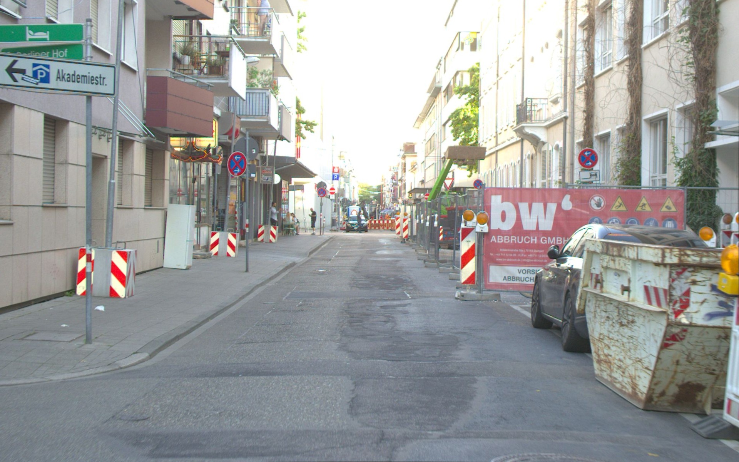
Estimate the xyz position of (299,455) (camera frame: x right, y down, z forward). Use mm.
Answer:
(-415, 1390, 8052)

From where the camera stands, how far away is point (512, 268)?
75.2 feet

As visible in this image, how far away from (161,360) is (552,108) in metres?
40.1

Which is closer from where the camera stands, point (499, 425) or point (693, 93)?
point (499, 425)

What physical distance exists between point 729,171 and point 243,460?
19.7m

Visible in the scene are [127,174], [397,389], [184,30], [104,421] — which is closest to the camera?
[104,421]

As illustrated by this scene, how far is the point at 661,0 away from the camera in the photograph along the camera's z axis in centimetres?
3299

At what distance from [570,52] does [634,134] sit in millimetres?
12049

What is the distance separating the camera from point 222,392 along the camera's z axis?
424 inches

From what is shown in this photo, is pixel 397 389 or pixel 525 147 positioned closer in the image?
pixel 397 389

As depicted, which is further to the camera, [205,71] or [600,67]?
[600,67]

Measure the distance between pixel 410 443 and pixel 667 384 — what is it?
2.26m

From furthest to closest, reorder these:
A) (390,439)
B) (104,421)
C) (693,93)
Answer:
(693,93), (104,421), (390,439)

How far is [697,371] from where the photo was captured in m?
9.49

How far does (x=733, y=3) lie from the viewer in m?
25.8

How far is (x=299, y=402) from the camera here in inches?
403

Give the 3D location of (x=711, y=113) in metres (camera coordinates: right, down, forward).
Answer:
(6.79, -2.20, 26.00)

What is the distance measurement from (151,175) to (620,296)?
17230 millimetres

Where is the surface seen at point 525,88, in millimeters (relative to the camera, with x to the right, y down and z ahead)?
(7578, -6529, 63057)

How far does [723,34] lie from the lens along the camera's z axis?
25.9m

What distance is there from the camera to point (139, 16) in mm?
26695

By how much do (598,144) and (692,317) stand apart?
3201 cm

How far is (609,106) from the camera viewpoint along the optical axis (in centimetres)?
4006
